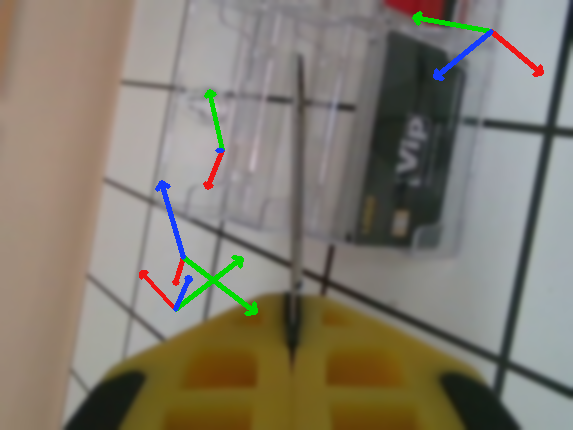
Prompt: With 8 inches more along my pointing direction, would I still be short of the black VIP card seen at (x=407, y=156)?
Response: Nope

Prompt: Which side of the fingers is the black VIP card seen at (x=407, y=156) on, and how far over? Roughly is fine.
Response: 2 inches right

